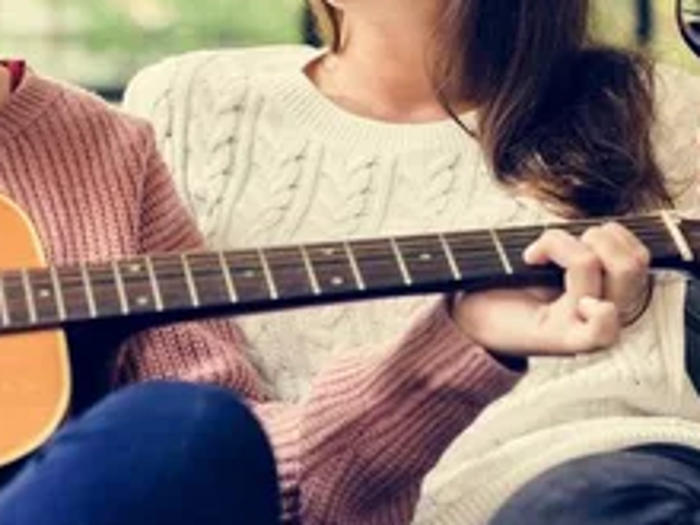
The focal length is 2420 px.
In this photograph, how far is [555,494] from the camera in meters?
1.66

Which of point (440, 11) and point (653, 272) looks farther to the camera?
point (440, 11)

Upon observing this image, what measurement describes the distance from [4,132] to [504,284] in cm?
46

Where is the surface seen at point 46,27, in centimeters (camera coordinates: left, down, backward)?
(68, -53, -539)

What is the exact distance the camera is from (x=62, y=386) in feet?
5.38

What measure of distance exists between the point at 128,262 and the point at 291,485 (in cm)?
21

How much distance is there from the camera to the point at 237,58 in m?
2.23

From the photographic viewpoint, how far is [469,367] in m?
1.72

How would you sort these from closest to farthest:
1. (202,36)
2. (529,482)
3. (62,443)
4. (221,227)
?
(62,443)
(529,482)
(221,227)
(202,36)

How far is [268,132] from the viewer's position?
214 cm

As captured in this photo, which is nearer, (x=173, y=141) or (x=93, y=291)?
(x=93, y=291)

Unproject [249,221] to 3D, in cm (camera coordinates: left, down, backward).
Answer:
(9, -4, -210)

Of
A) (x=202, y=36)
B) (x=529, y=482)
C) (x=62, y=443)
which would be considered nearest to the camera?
(x=62, y=443)

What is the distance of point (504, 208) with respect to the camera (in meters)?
2.04

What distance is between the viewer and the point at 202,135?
7.04ft

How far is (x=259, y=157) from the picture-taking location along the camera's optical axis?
2133 millimetres

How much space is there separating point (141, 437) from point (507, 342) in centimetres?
36

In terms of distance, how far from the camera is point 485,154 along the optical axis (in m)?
2.09

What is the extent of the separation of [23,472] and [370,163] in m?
0.71

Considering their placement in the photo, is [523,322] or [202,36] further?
[202,36]

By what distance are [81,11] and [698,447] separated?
3861mm

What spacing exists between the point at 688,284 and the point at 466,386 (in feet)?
1.44

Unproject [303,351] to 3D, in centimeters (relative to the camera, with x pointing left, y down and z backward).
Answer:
(4, 7, -202)
